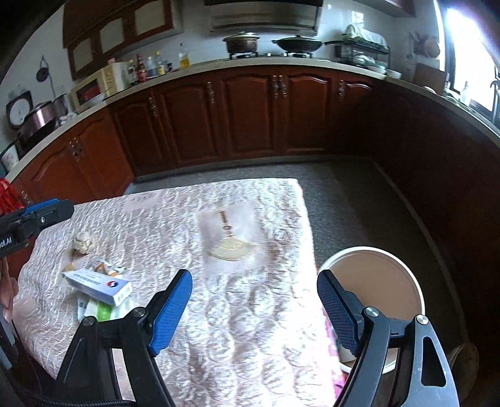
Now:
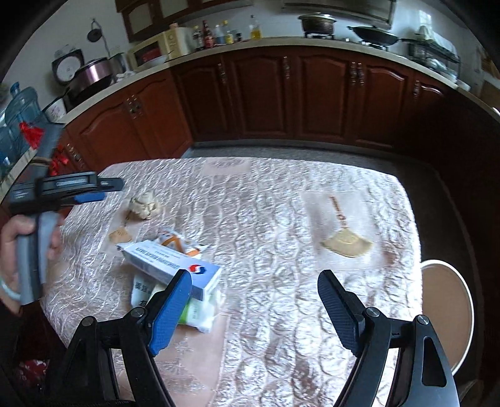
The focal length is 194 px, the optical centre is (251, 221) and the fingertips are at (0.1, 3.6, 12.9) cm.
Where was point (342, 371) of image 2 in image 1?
[228, 359]
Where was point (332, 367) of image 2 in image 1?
[218, 355]
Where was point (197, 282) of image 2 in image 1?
[110, 292]
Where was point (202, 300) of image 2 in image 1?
[118, 306]
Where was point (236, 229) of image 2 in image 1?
[145, 251]
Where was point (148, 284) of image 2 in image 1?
[86, 301]
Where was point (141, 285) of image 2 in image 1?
[83, 304]
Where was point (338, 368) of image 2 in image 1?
[223, 355]
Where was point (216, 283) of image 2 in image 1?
[128, 293]
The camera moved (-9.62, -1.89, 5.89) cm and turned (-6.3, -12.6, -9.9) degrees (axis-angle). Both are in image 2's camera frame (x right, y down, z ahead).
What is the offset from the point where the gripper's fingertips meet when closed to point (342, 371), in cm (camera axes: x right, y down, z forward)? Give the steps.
Match in image 1: (228, 359)
Lens distortion: too large to triangulate
Depth by eye ≈ 12.7 cm
Right of the camera ≈ 8.7 cm
Down from the camera ≈ 14.3 cm
Offset = (right, down, depth) - fingertips = (8.7, 14.3, 12.7) - (0.1, 3.6, 12.9) = (8.6, 10.7, -0.2) cm
Between the fingers? no
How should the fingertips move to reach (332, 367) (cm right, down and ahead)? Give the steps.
Match in image 1: (218, 355)
Lens distortion: too large to triangulate
Depth by eye ≈ 13.3 cm
Right of the camera ≈ 7.8 cm
Down from the camera ≈ 14.0 cm
Offset = (right, down, depth) - fingertips = (7.8, 14.0, 13.3) - (0.1, 3.6, 12.9) = (7.7, 10.4, 0.4) cm
Between the fingers? no
